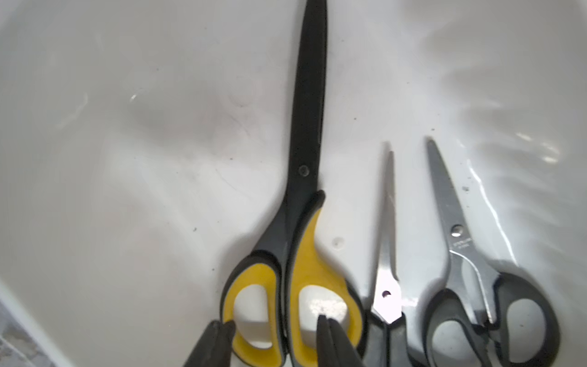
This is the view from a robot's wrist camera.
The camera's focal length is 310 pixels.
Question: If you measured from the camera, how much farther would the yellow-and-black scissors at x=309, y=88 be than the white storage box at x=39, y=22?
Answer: 2.0 inches

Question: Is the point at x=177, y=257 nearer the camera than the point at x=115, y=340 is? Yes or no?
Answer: no

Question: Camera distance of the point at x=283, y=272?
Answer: 5.7 inches

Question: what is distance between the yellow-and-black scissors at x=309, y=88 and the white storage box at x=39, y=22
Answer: 3.5 inches

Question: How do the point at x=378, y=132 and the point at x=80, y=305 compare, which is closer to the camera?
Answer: the point at x=80, y=305

